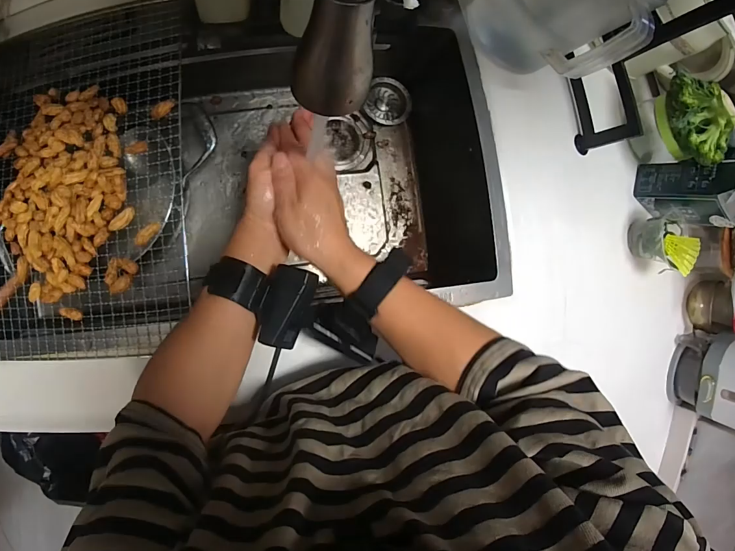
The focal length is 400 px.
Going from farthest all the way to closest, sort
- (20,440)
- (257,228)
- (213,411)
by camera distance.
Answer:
(20,440) > (257,228) > (213,411)

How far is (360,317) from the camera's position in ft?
1.157

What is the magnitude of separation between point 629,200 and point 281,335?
610 millimetres

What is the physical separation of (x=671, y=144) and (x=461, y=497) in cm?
61.5

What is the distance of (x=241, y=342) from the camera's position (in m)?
0.323

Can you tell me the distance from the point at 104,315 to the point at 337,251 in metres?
0.274

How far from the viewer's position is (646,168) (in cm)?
54.4

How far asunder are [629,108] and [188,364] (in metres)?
0.601

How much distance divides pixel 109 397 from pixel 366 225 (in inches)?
18.25

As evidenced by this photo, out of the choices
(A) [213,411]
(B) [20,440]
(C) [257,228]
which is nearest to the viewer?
(A) [213,411]

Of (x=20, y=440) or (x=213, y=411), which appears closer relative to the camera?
(x=213, y=411)

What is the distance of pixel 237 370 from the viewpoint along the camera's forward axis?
326 mm

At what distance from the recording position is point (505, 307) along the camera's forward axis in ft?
1.675

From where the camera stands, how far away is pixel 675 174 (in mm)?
491

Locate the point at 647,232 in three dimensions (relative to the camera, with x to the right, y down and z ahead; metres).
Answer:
(0.453, -0.069, 0.520)

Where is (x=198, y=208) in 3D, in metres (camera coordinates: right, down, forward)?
(-0.271, -0.111, 0.601)

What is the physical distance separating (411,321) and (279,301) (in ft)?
0.358

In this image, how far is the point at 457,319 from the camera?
0.330 meters

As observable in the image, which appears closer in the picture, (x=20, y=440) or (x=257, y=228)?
(x=257, y=228)

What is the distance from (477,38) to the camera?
1.541ft

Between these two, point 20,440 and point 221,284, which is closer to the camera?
point 221,284

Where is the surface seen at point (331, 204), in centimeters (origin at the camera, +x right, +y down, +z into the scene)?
(-3.1, -6.2, 34.5)

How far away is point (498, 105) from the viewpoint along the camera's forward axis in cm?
48.8
